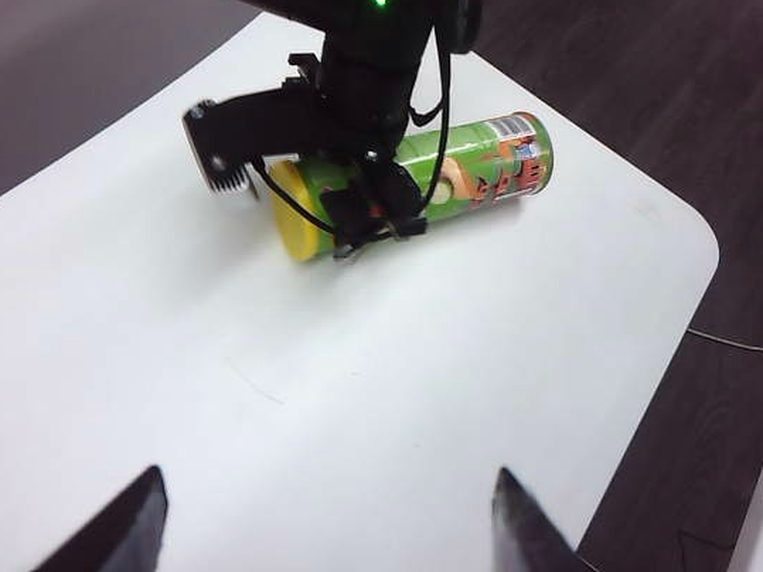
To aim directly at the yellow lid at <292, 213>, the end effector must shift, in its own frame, down.
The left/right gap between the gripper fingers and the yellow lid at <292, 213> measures 2.3 inches to the left.
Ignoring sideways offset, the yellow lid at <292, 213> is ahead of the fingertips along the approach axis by 12.2 inches.
